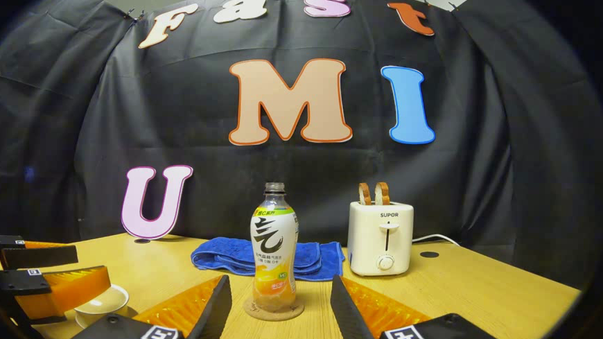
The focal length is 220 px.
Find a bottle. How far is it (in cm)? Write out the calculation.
Pixel: (274, 250)
Edge pixels: (252, 247), (296, 247)
Apparent size = 296 - 252 = 44 px
Real size ≈ 5.7 cm
Depth = focal length × real size / apparent size = 220 × 5.7 / 44 = 28.5 cm
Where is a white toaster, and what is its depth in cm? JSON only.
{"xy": [381, 236], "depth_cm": 39.2}
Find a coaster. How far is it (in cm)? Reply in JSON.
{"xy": [274, 311], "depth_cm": 28.2}
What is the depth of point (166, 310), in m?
0.09
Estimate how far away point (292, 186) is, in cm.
67.8
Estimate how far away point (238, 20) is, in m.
0.67
